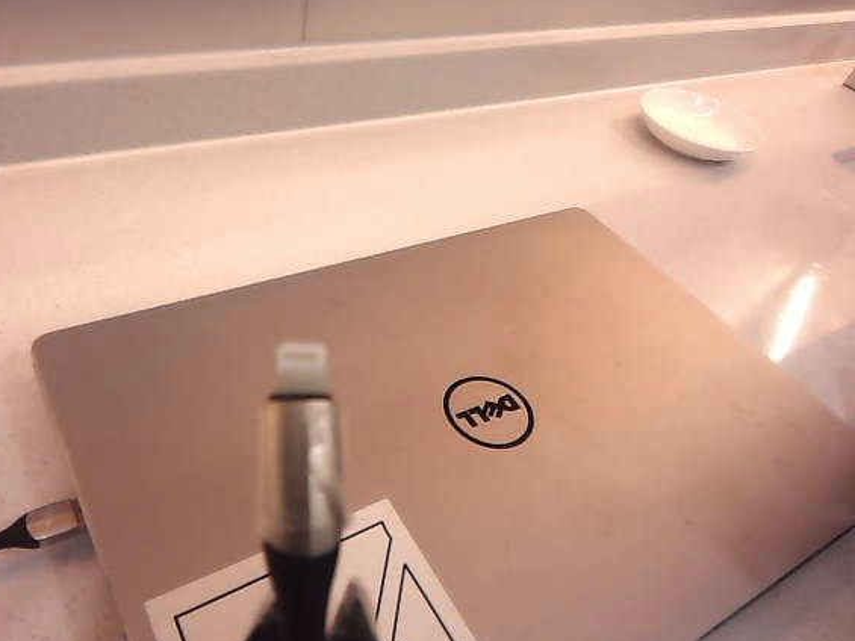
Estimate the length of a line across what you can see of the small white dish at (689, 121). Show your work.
Real size ~ 9.5 cm
Opposite edges: (641, 106), (755, 144)
Size in pixels = sqrt((755 - 641)**2 + (144 - 106)**2) = 120 px
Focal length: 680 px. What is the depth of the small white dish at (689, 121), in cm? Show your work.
Distance = focal length * real size / size in pixels = 680 * 9.5 / 120 = 53.8 cm
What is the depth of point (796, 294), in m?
0.442
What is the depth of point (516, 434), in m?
0.293
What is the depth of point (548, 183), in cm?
49.2
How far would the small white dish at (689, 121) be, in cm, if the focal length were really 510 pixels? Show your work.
Distance = focal length * real size / size in pixels = 510 * 9.5 / 120 = 40.4 cm
